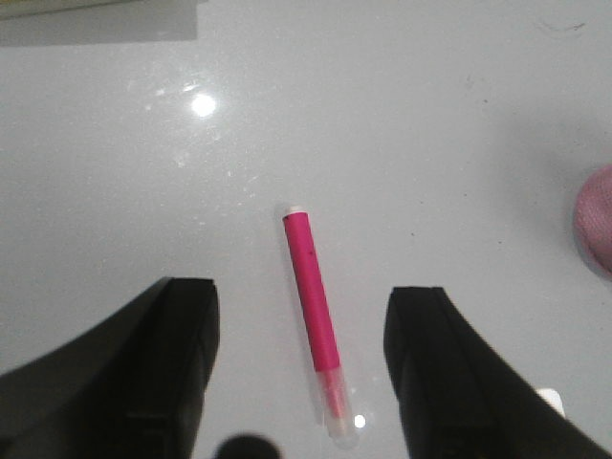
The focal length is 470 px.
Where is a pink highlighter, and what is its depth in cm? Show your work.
Pixel: (326, 359)
Edges: (306, 325), (330, 320)
Apparent size = sqrt((330 - 306)^2 + (325 - 320)^2) = 25 px
True size ≈ 1.5 cm
Distance from the camera = focal length * true size / apparent size = 470 * 1.5 / 25 = 28.2 cm
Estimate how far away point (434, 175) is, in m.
0.31
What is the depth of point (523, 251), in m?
0.30
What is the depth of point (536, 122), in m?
0.32
